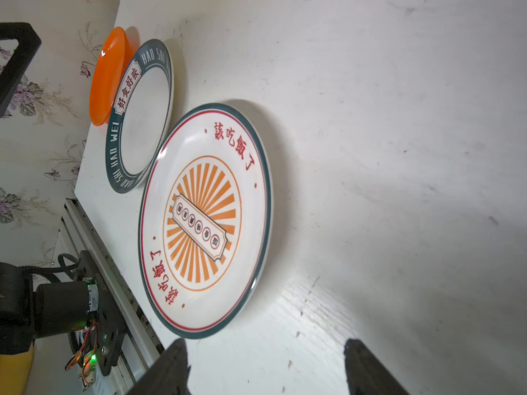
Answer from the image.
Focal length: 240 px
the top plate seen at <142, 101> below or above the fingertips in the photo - Above
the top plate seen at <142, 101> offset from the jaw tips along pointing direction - 291 mm
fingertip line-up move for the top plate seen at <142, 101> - Left 157 mm, up 68 mm
